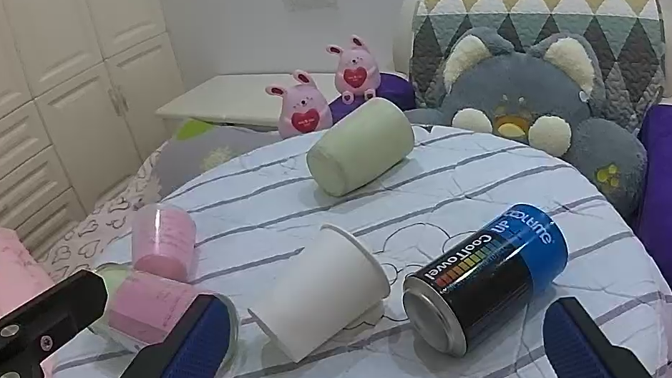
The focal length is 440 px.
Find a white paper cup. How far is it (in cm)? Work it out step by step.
Location: (333, 280)
Opposite edges: (290, 262), (347, 324)
Span in the image = sqrt((347 - 290)^2 + (324 - 262)^2) = 84 px
True span: about 6.0 cm
Depth = focal length * true span / span in the image = 440 * 6.0 / 84 = 31.4 cm
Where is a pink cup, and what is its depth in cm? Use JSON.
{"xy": [162, 231], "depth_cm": 37.7}
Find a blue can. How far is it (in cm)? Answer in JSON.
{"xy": [469, 289], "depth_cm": 26.5}
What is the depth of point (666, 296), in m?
0.313
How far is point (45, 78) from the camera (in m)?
1.447
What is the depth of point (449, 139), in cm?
55.1
